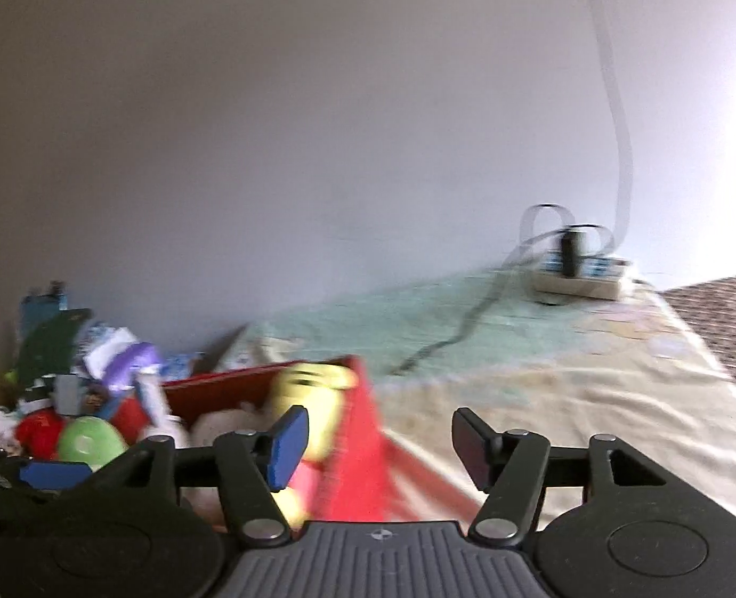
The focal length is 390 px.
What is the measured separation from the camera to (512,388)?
1.500 feet

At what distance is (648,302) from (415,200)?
451 mm

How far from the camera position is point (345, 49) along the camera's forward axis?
613mm

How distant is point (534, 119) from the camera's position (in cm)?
62.5

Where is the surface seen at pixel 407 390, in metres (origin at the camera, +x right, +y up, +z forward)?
(0.051, -0.120, 0.512)

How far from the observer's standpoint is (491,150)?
665mm

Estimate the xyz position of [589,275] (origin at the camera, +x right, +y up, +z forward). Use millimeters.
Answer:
(359, 41, 578)

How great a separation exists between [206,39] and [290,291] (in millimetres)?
568

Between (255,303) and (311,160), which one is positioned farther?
(255,303)

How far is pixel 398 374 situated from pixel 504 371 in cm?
14.7

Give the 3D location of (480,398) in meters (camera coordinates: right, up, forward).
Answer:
(0.136, -0.120, 0.460)

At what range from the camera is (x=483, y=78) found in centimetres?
60.7

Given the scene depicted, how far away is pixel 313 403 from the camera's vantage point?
0.290 meters

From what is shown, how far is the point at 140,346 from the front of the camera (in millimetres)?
769

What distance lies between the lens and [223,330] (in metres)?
0.913

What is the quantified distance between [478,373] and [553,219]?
0.387 meters

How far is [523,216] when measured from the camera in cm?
70.9

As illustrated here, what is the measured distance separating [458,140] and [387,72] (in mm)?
179

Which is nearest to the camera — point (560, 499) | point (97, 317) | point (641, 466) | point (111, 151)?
point (641, 466)

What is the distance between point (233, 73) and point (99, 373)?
2.135ft

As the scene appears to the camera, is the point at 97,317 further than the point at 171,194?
Yes

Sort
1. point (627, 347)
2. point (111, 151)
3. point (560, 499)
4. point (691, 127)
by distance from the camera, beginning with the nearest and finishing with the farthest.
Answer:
point (560, 499)
point (627, 347)
point (691, 127)
point (111, 151)
